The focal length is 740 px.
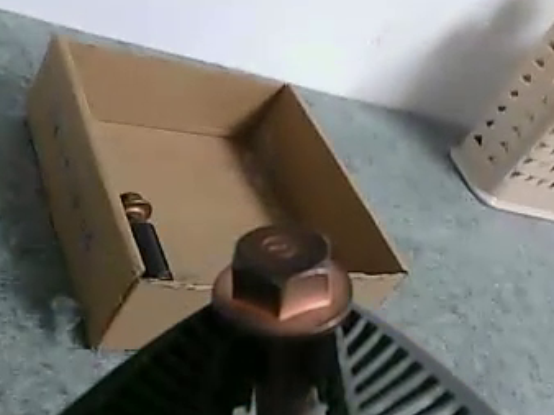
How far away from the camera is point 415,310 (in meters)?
0.431

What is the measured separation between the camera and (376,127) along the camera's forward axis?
0.588 metres

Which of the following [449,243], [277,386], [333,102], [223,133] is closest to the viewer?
[277,386]

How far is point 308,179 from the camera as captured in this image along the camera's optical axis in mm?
430

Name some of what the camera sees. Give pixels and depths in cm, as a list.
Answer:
- bolt [279,292]: 11.0 cm

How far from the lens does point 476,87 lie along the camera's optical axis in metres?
0.657

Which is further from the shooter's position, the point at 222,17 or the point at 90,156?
the point at 222,17

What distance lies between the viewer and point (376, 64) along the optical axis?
59.6 cm

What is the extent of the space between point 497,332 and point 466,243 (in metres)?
0.081

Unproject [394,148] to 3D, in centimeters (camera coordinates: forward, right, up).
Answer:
(57.3, 9.2, 4.6)

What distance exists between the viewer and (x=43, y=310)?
307mm

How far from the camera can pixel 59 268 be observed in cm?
32.7

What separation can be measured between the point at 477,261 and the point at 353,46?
0.632ft

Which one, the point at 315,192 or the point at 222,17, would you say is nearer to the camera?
the point at 315,192

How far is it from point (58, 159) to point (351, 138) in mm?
261

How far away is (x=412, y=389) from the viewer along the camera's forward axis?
0.099m

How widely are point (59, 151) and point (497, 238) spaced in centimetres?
33.8

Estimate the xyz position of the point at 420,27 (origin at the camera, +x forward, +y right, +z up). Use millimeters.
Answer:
(583, 115, 144)
